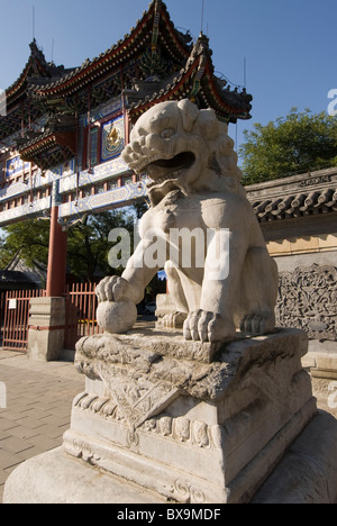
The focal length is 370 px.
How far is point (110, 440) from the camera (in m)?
1.840
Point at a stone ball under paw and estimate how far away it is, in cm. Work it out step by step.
Pixel: (117, 316)
Opposite edges: (97, 317), (136, 315)
Apparent span = √((136 − 97)² + (317 − 315)²) = 39 px
Real span ≈ 21.5 cm
Depth = focal length × real span ÷ apparent span = 370 × 21.5 ÷ 39 = 204.0 cm
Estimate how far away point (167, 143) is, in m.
1.993
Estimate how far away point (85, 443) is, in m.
1.904
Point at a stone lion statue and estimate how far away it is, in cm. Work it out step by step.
Pixel: (196, 210)
Opposite edges: (175, 102), (211, 341)
Apparent span = √((211 − 175)² + (341 − 102)²) = 242 px
Real span ≈ 136.9 cm
Depth = focal length × real span ÷ apparent span = 370 × 136.9 ÷ 242 = 209.3 cm
